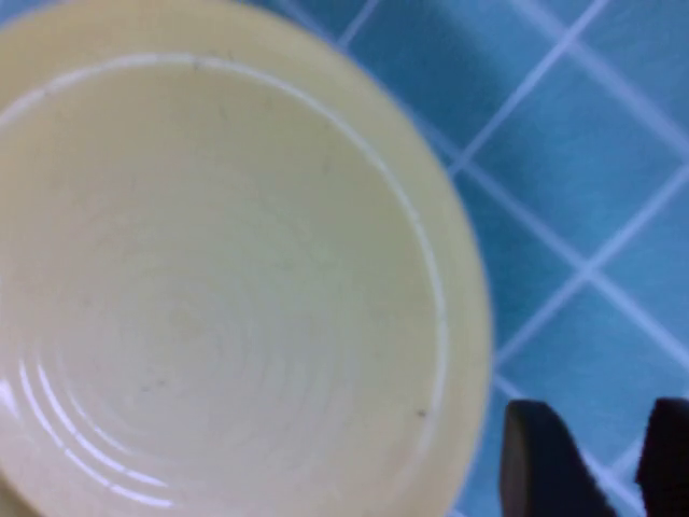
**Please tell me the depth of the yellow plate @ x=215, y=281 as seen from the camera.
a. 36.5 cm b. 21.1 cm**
b.

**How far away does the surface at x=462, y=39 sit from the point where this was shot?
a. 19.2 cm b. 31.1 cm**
a.

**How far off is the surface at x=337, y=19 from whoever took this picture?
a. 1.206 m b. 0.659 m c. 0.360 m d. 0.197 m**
d.

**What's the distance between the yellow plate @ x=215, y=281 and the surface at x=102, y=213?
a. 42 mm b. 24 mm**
a.

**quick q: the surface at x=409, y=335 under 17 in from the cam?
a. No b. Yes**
b.

